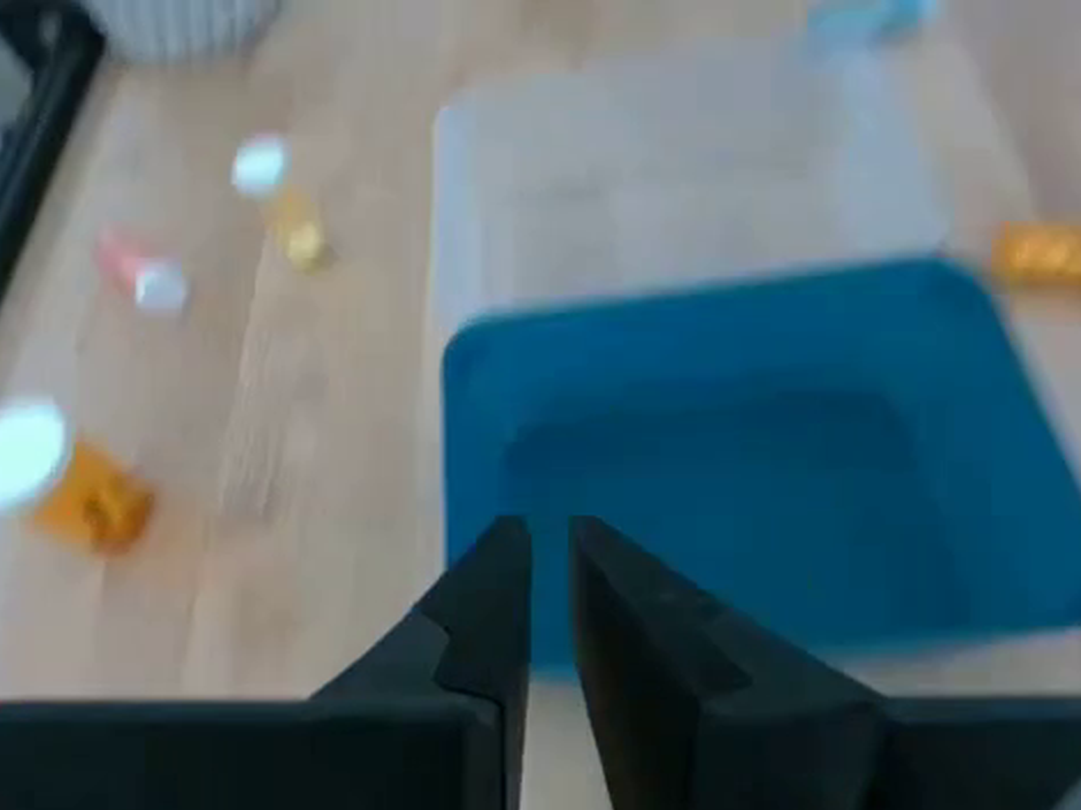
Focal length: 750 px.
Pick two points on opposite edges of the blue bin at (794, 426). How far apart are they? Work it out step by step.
True size: about 18.3 cm
Opposite edges: (446, 517), (1052, 434)
Size in pixels = sqrt((1052 - 446)^2 + (517 - 434)^2) = 612 px
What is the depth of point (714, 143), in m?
0.38
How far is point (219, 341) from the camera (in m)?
0.38
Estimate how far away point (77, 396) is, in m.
0.38
